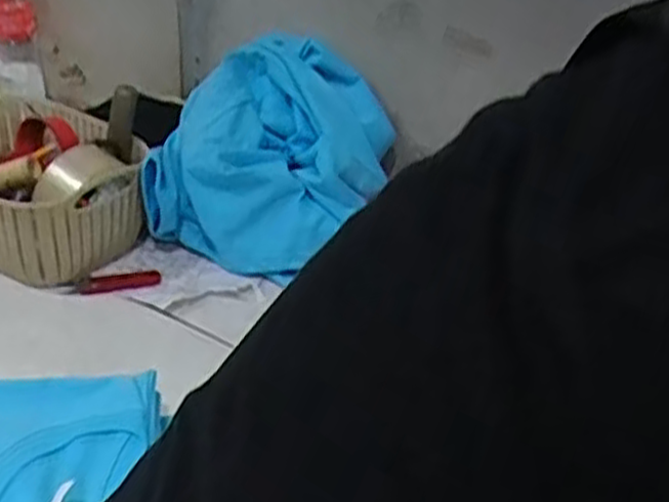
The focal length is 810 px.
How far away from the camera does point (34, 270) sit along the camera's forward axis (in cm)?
78.6

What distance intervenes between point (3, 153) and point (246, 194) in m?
0.32

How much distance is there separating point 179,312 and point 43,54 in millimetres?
524

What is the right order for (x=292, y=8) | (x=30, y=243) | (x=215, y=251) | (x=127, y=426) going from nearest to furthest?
(x=127, y=426)
(x=30, y=243)
(x=215, y=251)
(x=292, y=8)

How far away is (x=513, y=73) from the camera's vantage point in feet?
2.58

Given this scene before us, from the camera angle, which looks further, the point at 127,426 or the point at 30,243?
the point at 30,243

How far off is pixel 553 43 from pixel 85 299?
496 mm

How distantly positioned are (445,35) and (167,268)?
375 mm

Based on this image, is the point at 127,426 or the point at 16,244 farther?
the point at 16,244

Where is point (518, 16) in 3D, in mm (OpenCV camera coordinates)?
(150, -191, 665)

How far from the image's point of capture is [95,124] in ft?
2.86

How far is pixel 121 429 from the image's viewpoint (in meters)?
0.59

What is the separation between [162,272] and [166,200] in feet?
0.26

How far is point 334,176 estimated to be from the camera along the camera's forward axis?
32.42 inches

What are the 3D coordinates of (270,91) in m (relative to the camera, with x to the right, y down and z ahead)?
(-0.069, -0.174, 0.878)

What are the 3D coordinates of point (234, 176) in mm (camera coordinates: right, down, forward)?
(-100, -74, 800)

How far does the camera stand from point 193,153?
2.741ft

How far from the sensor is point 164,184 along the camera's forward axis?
834 millimetres

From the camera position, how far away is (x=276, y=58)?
894 millimetres

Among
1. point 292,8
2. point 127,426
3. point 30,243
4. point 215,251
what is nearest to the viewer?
point 127,426

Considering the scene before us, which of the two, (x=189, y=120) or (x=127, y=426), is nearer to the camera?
(x=127, y=426)

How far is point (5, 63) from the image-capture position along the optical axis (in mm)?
1073

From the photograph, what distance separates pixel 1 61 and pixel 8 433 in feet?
2.19
